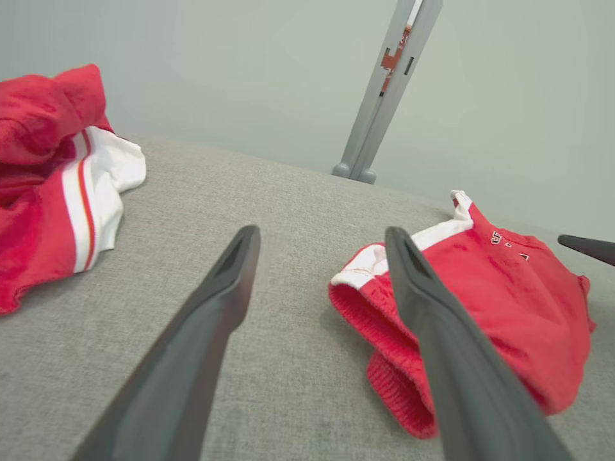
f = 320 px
**Question:** Please determine how far apart point (x=125, y=417) and point (x=425, y=97) are. (in m) A rough figure will do.
**Answer:** 0.74 m

**Question:** Say the depth of point (x=322, y=410). (in m) A rough figure will do.
**Answer:** 0.18 m

**Question:** How much distance separates the camera from point (x=125, y=417) (m)? A rough figure will do.
**Answer:** 0.05 m

**Question:** How far away does point (x=152, y=118) sit from the point where this was shot (m)? A rough figure will do.
**Answer:** 0.66 m

